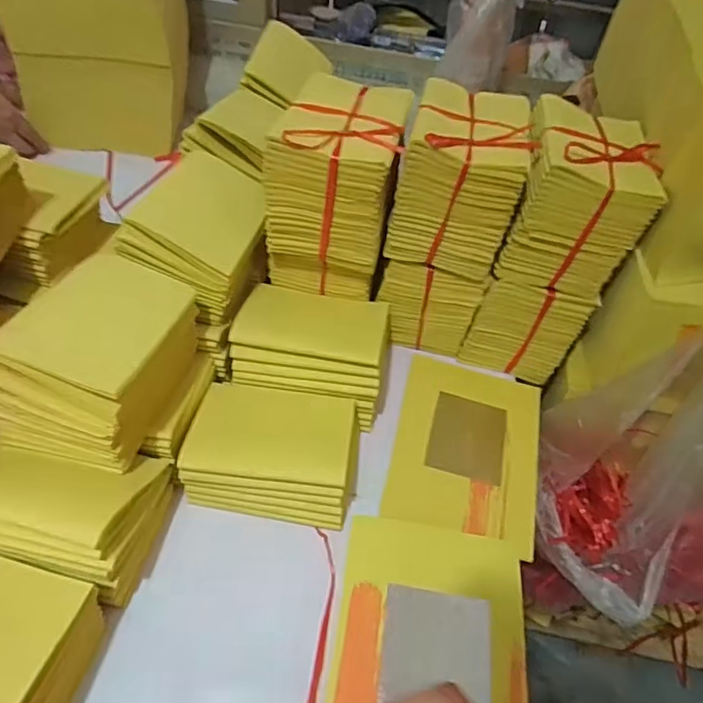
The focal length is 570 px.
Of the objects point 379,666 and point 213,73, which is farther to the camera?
point 213,73

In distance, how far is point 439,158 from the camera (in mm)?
536

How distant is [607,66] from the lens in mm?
822

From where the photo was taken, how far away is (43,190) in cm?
65.1

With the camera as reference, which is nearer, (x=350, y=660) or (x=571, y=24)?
(x=350, y=660)

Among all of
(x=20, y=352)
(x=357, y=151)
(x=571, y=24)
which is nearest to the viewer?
(x=20, y=352)

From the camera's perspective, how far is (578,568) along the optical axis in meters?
0.59

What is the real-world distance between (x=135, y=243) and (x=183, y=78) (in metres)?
0.56

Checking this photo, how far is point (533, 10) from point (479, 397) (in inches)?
83.67

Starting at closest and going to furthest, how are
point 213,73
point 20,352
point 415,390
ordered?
point 20,352
point 415,390
point 213,73

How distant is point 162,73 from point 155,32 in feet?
0.22

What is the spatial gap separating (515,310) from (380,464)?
0.24 meters

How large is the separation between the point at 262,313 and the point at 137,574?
0.30 metres

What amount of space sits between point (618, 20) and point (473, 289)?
0.48 meters

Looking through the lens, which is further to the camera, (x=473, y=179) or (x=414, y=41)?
(x=414, y=41)

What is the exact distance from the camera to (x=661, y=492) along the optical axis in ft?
2.10

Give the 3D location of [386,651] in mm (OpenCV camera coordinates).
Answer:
(29, 244, 462)

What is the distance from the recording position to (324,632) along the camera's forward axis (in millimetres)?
513

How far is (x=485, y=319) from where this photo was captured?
0.68 meters

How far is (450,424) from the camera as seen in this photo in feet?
2.20

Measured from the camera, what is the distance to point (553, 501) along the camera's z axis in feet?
2.03

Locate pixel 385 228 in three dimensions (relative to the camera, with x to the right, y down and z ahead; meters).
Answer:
(0.037, -0.134, 0.619)

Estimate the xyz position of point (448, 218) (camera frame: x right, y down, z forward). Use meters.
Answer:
(0.101, -0.137, 0.586)
